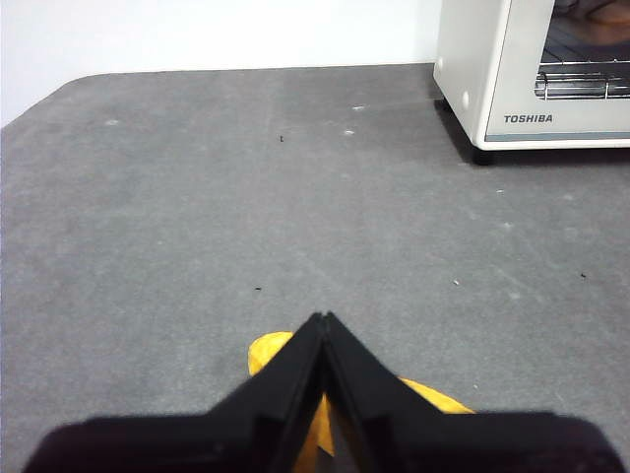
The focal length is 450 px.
Input: From the camera, how far is the surface at [280, 308]?
Output: Maybe 27.9 centimetres.
Input: How much distance separates the camera from the surface at [259, 406]?
Output: I'd say 8.0 centimetres.
Input: the surface at [614, 384] further than 30 centimetres from cam
Output: no
